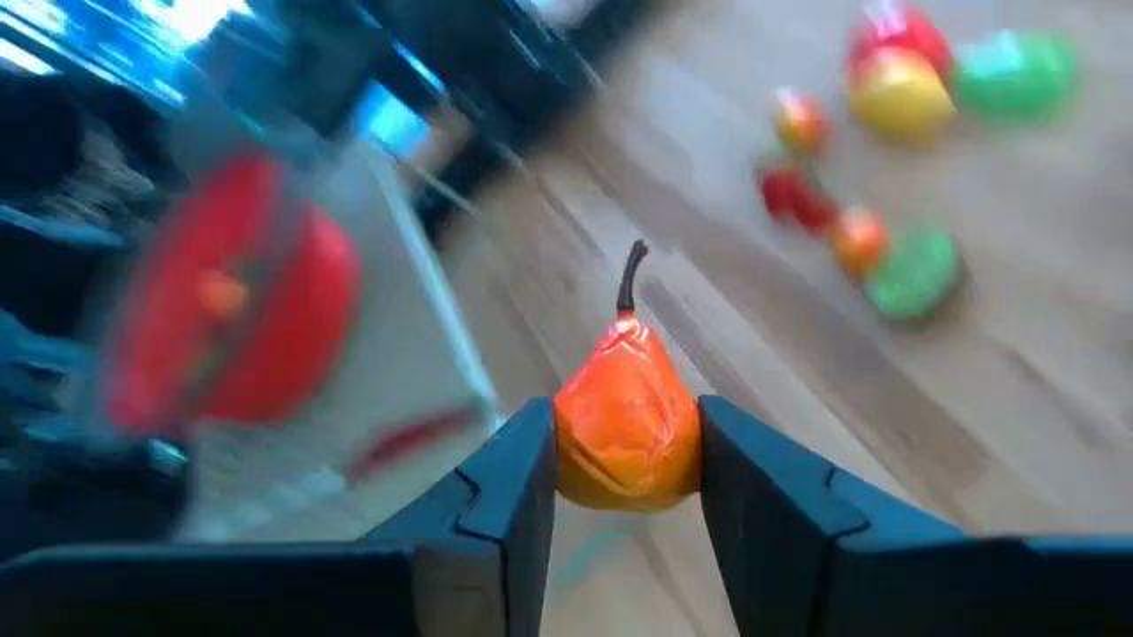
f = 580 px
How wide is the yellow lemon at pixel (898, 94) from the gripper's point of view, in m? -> about 0.063 meters
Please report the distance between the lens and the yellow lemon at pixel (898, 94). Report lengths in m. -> about 0.339 meters
